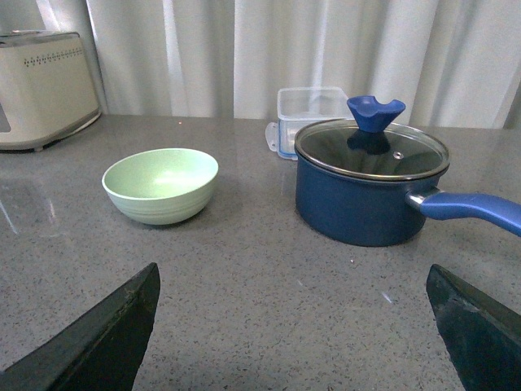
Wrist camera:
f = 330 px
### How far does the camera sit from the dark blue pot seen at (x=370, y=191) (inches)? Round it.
Looks like 12in.

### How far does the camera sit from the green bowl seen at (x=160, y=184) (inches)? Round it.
Looks like 17in.

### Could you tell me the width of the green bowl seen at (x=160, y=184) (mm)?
Around 121mm, I'd say.

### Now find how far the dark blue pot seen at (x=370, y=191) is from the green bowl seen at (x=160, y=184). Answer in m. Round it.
It's about 0.28m.

